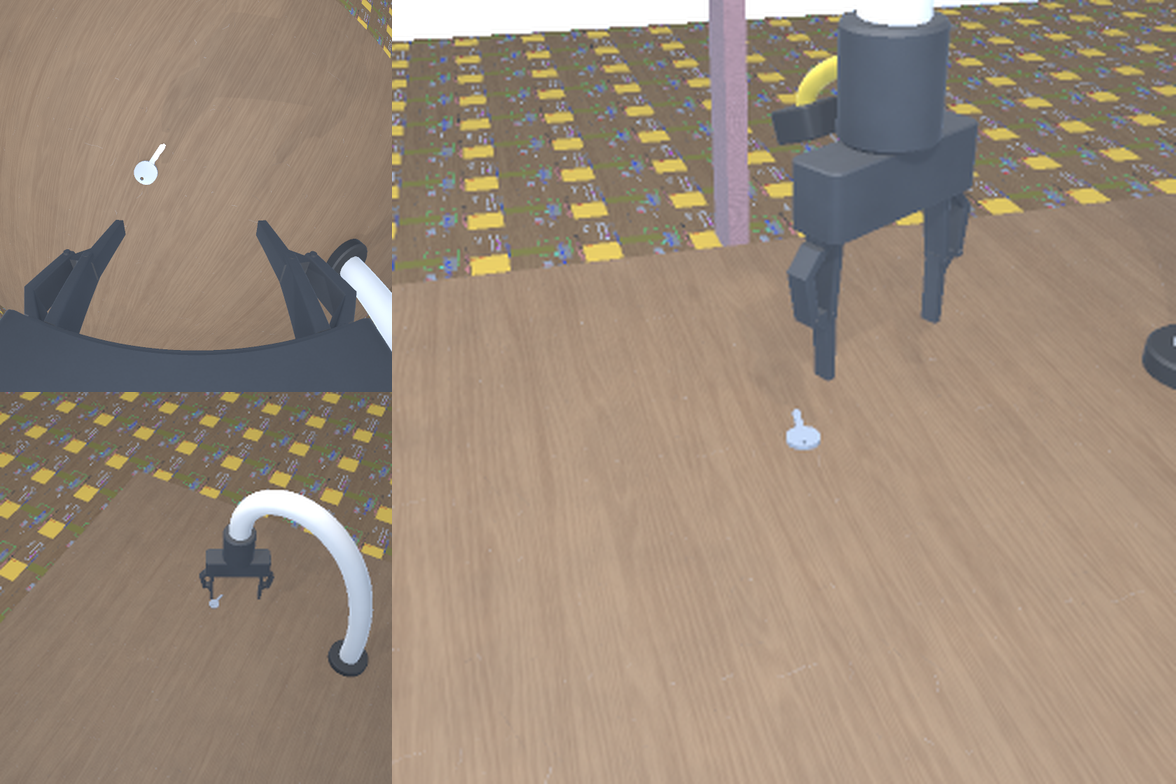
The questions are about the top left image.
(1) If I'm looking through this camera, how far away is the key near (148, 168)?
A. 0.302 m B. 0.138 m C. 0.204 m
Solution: C
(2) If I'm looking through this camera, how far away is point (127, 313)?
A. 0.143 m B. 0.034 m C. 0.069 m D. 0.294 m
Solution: D
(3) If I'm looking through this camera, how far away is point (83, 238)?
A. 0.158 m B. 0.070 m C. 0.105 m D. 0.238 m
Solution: D
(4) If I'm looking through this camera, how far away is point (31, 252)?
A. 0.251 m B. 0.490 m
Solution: A
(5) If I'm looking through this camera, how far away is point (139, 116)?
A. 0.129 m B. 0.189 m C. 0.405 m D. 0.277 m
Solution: B
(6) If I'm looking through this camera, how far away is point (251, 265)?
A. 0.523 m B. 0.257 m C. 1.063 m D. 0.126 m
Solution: B
